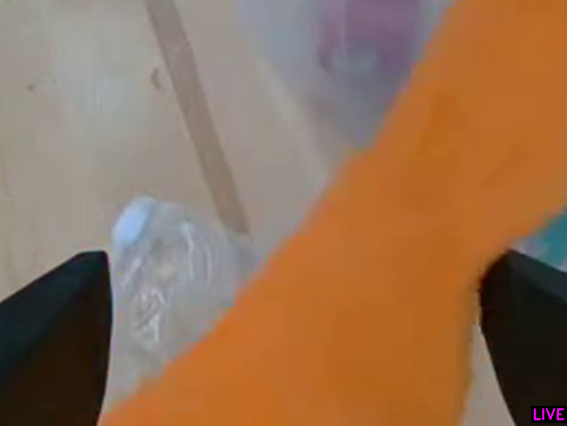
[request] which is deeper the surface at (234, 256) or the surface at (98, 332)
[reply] surface at (234, 256)
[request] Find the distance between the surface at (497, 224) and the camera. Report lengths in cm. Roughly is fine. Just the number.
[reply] 11
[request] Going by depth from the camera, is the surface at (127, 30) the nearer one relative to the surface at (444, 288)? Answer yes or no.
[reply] no
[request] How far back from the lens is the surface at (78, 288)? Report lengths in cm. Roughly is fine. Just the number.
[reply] 9
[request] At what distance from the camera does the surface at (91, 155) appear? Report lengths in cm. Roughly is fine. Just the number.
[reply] 30
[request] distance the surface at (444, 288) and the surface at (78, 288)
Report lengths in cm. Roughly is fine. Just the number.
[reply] 5
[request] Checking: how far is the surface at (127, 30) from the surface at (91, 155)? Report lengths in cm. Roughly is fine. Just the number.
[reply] 9
